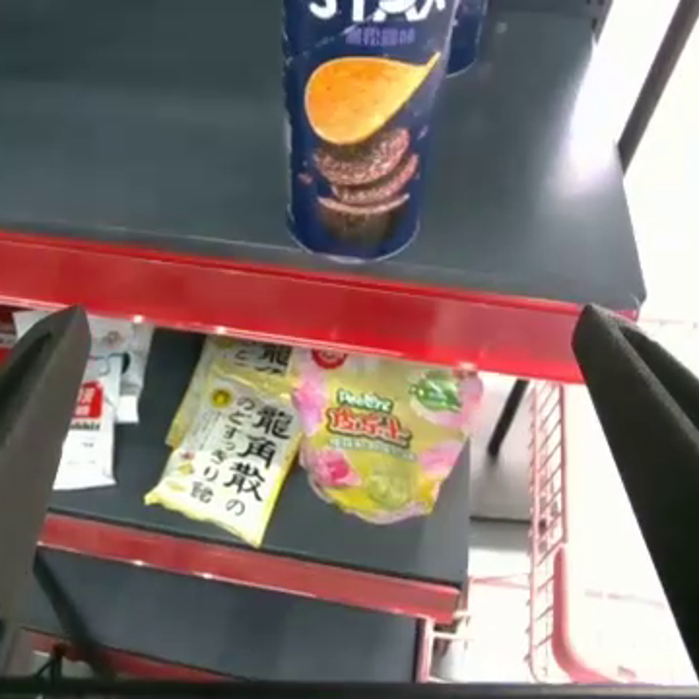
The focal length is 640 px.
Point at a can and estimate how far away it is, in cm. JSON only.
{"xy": [366, 47], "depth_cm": 21.3}
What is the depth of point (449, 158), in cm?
34.4
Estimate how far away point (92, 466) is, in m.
0.685
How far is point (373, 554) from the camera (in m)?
0.633
